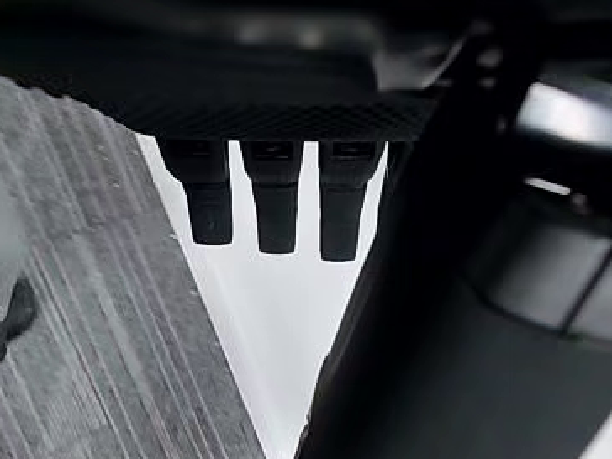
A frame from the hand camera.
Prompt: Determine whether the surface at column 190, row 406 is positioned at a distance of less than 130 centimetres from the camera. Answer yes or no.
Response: Yes

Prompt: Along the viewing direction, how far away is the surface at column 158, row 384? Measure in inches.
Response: 22.9 inches.

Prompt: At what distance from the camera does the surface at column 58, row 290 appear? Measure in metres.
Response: 0.557 metres or so.

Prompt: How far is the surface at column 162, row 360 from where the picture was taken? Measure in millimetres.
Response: 588 millimetres, roughly.

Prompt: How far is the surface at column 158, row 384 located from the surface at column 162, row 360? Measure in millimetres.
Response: The distance is about 28 millimetres.

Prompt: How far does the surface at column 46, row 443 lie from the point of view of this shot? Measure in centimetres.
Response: About 52.2 centimetres from the camera.

